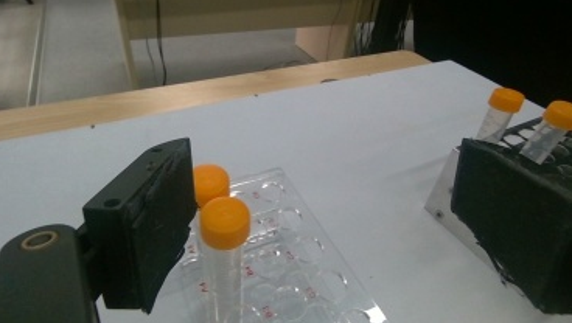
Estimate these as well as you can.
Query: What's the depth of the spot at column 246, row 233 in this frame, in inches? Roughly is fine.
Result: 6
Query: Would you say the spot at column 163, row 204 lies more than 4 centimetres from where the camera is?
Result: yep
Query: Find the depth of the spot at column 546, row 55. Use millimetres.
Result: 978
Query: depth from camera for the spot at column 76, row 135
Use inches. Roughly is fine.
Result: 14
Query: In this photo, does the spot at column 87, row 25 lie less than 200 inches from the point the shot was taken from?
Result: yep
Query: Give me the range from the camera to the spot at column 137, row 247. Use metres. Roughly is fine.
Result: 0.07
